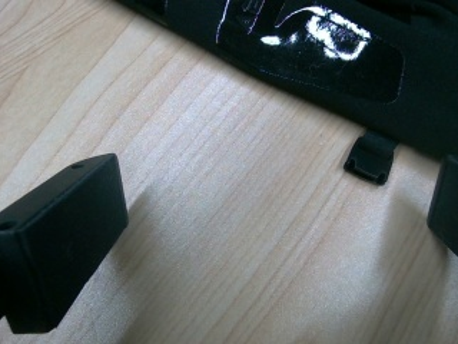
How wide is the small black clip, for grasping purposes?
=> About 1.4 centimeters
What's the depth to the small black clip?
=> About 10.1 centimeters
